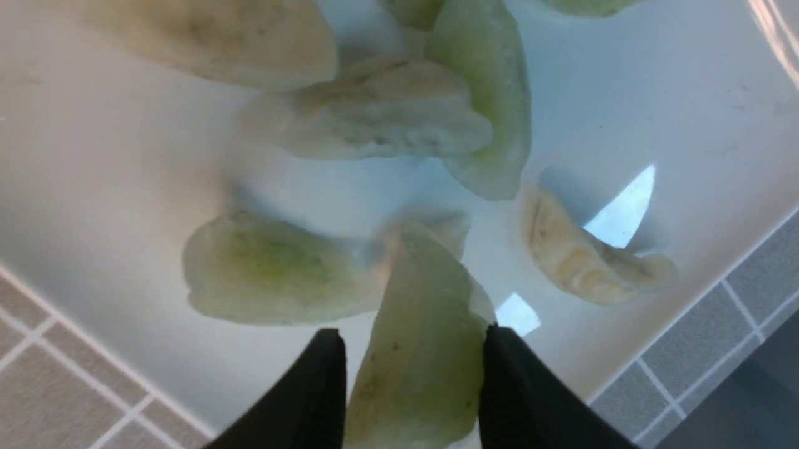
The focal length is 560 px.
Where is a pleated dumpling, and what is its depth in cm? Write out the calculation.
Position in the image: (586, 262)
Edges: (518, 221), (646, 291)
Size in pixels = sqrt((646 - 518)^2 + (291 - 221)^2) = 146 px
Real size: about 4.5 cm
Distance = focal length * real size / size in pixels = 560 * 4.5 / 146 = 17.3 cm
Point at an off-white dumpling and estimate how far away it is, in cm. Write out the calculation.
Position in the image: (374, 119)
Edges: (245, 112), (471, 102)
Size in pixels = sqrt((471 - 245)^2 + (112 - 102)^2) = 226 px
Real size: about 6.3 cm
Distance = focal length * real size / size in pixels = 560 * 6.3 / 226 = 15.6 cm
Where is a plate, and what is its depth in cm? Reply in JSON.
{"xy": [93, 161], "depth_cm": 15.4}
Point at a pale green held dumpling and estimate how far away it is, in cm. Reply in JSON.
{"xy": [417, 367], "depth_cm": 12.2}
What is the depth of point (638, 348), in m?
0.217
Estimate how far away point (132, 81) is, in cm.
15.1
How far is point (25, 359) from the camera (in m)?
0.170
